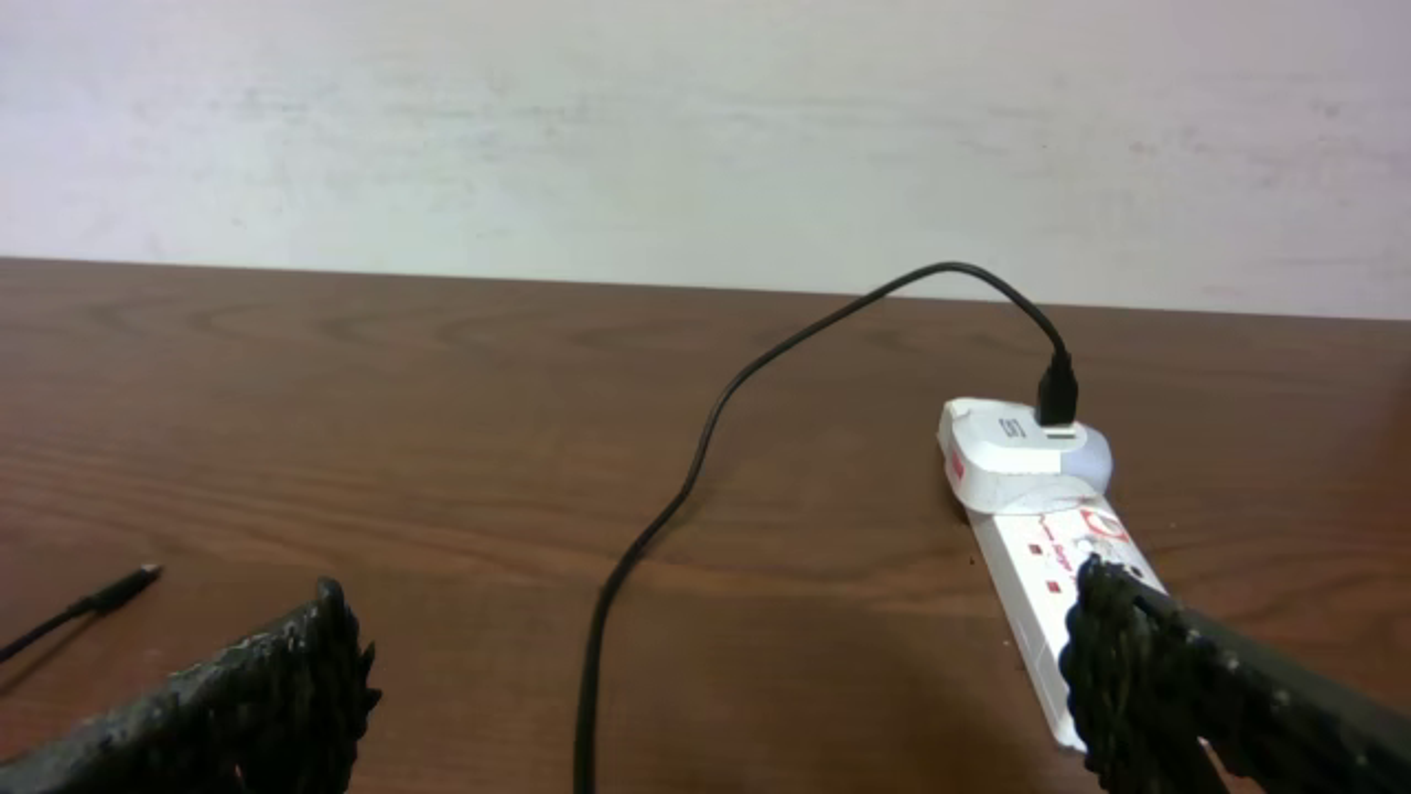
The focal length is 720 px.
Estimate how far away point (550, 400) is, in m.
0.464
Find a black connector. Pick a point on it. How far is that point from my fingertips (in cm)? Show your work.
Where the fingertips would meet: pixel (697, 656), depth ≈ 9.5 cm
Black connector: pixel (1061, 382), depth ≈ 32.8 cm
Forward = object depth - fingertip depth = 32.8 - 9.5 = 23.3 cm
Right of the fingertips ≈ 16.7 cm
Down from the fingertips ≈ -4.0 cm
Straight-line distance = √(forward² + right² + down²) = √(23.3² + 16.7² + (-4.0)²) = 28.9 cm
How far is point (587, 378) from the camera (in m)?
0.487
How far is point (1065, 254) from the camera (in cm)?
58.1
